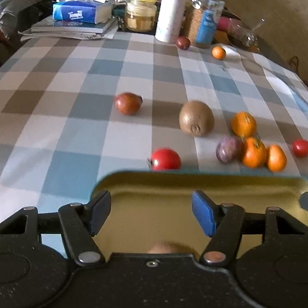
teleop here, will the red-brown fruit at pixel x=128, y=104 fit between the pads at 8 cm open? yes
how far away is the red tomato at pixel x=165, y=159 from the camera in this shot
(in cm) 23.9
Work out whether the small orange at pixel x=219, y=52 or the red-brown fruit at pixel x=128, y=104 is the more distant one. small orange
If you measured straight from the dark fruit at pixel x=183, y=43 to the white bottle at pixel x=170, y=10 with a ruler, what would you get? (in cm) 9.3
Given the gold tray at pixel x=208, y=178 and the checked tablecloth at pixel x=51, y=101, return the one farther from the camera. checked tablecloth
